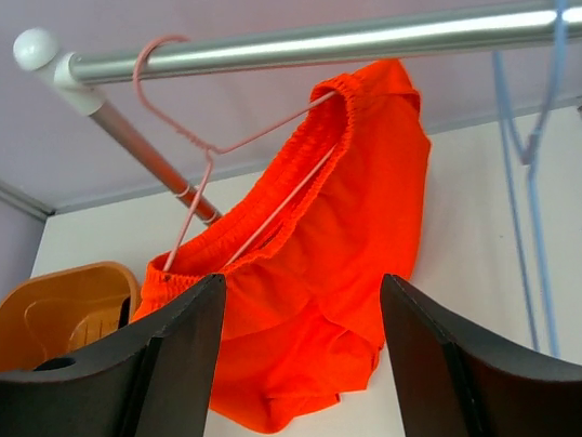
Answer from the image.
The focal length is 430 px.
Of the two, the rail seen at (334, 42) and point (214, 238), which one is farther back?
=> I think point (214, 238).
Can you measure point (396, 22) to the rail seen at (334, 42) in centimeters?
=> ~3.0 centimeters
what depth is point (225, 204) at
Report lengths in centimeters.
=> Depth: 83.3 centimeters.
what is distance of point (293, 307) to the camera
Report lengths in centimeters.
=> Roughly 55.6 centimeters from the viewpoint.
What is the depth value of point (10, 399) in centimeters?
=> I'd say 4.5 centimeters.
how far between point (10, 399) and point (214, 238)
Report lengths in centimeters.
=> Close to 38.9 centimeters.
Find the real distance, not the image one, between point (373, 278) and point (83, 173). Report lengths in centimeters.
=> About 64.3 centimeters.
